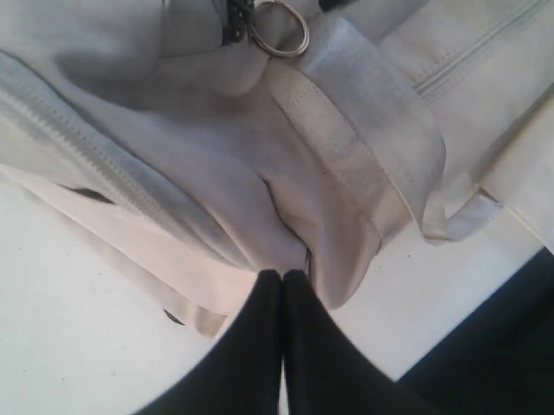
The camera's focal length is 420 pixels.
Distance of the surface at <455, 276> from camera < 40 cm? Yep.
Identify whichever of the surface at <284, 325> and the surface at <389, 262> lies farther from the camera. The surface at <389, 262>.
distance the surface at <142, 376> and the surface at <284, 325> 21.2 cm.
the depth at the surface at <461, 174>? 26.2 cm.
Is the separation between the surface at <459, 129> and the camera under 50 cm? Yep.
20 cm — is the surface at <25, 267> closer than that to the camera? Nope.
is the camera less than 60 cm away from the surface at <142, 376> Yep.
